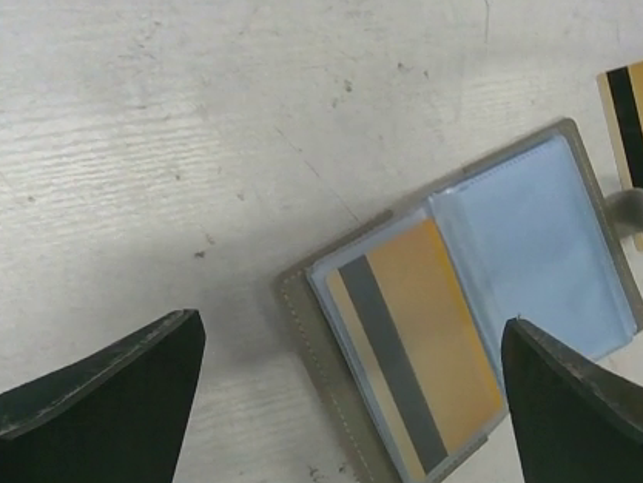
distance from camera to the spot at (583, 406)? The camera is 8.8 centimeters from the spot at (583, 406).
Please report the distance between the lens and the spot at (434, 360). It's 21.9 centimeters away.
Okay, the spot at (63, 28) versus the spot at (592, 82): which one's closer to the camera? The closer one is the spot at (63, 28).
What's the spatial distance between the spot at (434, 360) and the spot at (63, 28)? approx 17.1 centimeters
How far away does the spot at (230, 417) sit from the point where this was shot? Roughly 22.8 centimeters.
